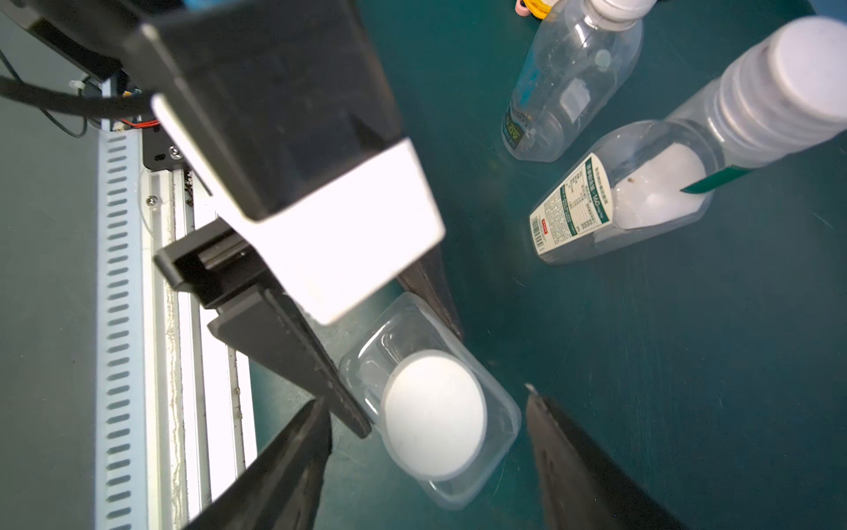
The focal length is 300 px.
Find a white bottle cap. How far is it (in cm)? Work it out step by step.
Position in the image: (433, 418)
Edges: (382, 409), (486, 422)
Size in the image = sqrt((486 - 382)**2 + (422 - 409)**2) = 105 px
Physical size ~ 3.6 cm
Depth = focal length * physical size / size in the image = 300 * 3.6 / 105 = 10.3 cm
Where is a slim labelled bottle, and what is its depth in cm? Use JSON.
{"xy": [586, 45], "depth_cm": 19.1}
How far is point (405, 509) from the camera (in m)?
0.247
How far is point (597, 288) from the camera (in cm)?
29.0
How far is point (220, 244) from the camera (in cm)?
10.7
